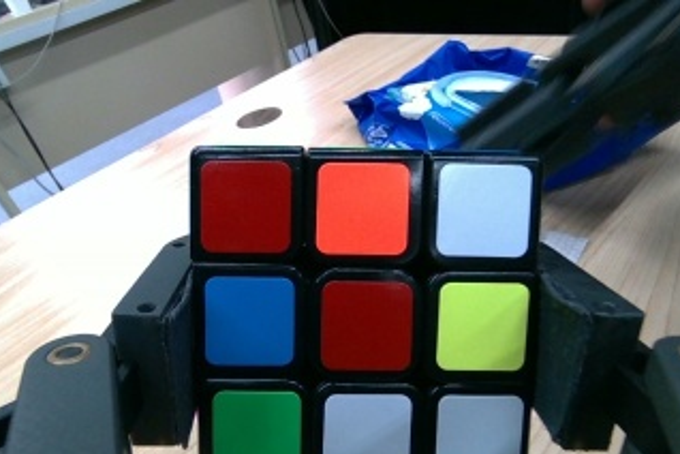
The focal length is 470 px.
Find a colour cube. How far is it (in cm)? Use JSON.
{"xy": [364, 247], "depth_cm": 8.0}
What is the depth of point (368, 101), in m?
0.368
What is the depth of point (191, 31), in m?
1.601
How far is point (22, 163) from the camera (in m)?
1.403
